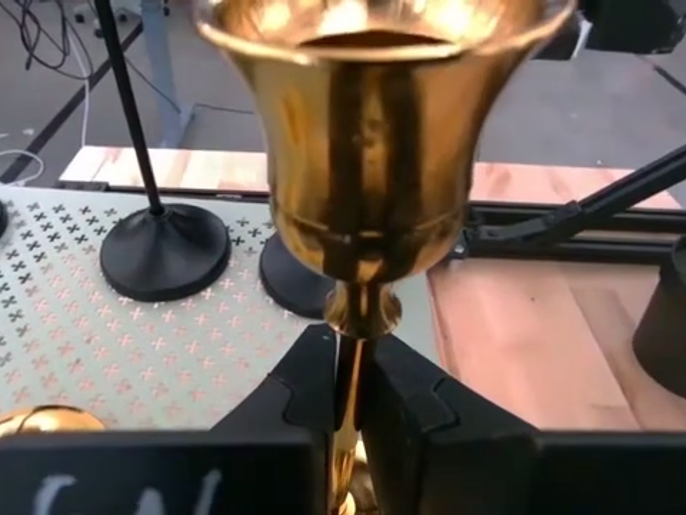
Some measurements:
Give me the range from the camera to pixel 133,32. (Unit: feet) Roughly is fine.
Answer:
Around 10 ft
Find how much deeper pixel 589,132 is than pixel 682,342 in this image. (Unit: feet) Roughly is fine.
Answer:
Around 7 ft
Say how much deeper pixel 77,123 sits than pixel 582,236. (Unit: feet) Roughly is fine.
Answer:
Around 6 ft
Measure pixel 133,32 to pixel 589,132, straight line. (Unit: feet) Roughly is fine.
Answer:
Around 9 ft
Range to pixel 166,67, in feet? Roughly is fine.
Answer:
Around 6 ft
Measure the straight-line distance from pixel 77,123 to pixel 102,308. (Unit: feet) Roughly is fine.
Answer:
Around 8 ft
Would pixel 102,308 be more than 1 ft from the camera in this shot? Answer yes or no.
Answer:
No
